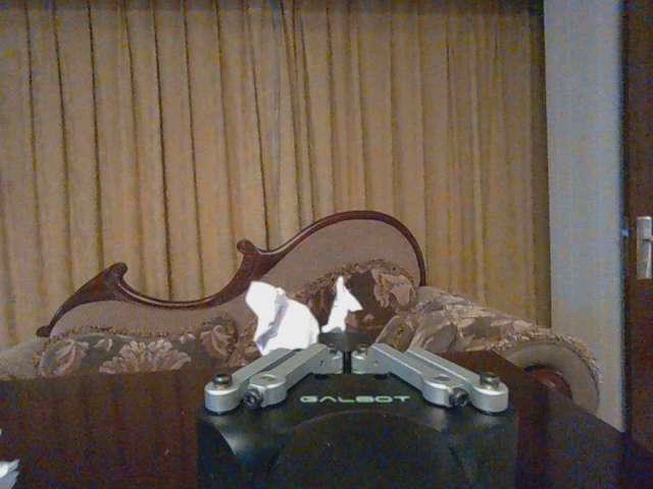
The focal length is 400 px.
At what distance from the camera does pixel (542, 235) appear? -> It's about 244.0 centimeters away.
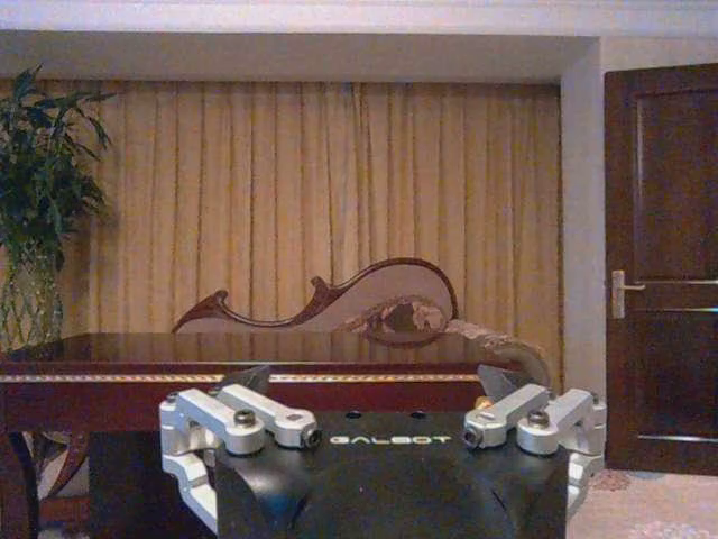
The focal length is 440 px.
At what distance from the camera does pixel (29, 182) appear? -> It's about 231.6 centimeters away.
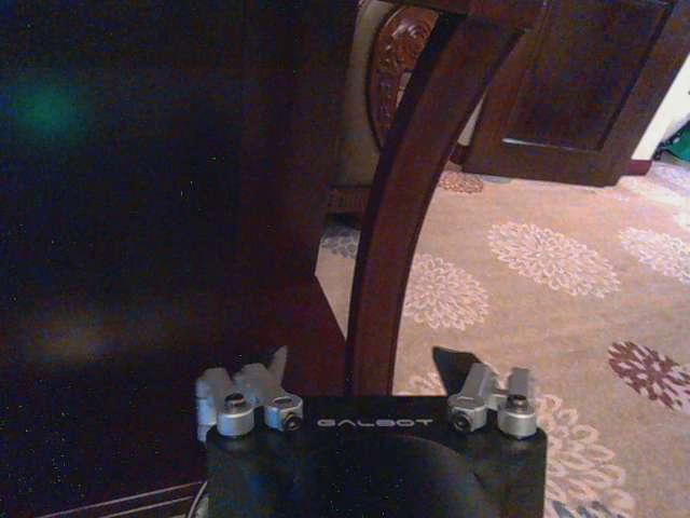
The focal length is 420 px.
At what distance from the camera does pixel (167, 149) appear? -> It's about 68.2 centimeters away.
